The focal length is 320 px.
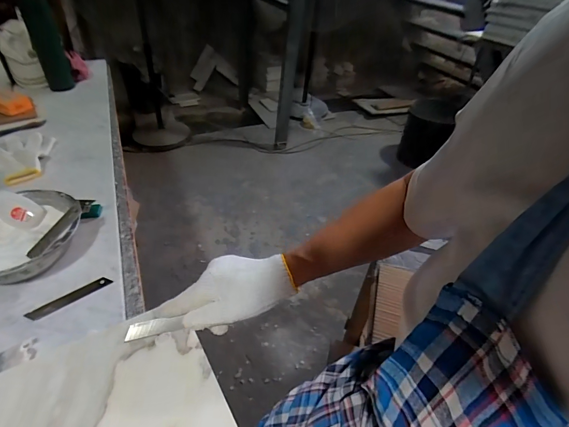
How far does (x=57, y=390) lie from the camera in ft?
0.98

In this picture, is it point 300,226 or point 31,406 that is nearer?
point 31,406

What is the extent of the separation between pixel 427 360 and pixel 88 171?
2.107 feet

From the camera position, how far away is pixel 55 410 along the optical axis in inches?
11.27

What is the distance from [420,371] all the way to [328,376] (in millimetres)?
234

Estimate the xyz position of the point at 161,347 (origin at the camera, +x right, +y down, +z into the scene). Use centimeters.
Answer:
(-13.8, 14.9, 34.5)

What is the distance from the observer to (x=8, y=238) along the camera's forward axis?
1.390 ft

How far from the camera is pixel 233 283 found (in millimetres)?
347

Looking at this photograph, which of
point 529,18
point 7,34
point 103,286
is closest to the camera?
point 103,286

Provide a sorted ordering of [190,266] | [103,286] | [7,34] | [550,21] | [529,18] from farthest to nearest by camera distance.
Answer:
1. [529,18]
2. [190,266]
3. [7,34]
4. [103,286]
5. [550,21]

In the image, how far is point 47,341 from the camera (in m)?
0.34

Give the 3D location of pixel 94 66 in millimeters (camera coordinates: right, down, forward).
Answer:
(-660, -508, 1049)

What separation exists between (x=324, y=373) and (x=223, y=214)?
139.8cm

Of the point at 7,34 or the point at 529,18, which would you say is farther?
the point at 529,18

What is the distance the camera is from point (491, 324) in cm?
16.5

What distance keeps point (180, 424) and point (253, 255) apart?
1.32 m

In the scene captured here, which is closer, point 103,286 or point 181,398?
point 181,398

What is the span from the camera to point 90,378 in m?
0.31

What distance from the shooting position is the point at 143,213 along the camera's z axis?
1681 mm

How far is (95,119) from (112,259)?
477 millimetres

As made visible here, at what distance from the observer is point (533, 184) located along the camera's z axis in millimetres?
183

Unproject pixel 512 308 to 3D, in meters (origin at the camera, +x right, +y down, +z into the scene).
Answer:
(0.104, 0.044, 0.161)

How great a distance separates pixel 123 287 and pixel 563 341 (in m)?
0.43
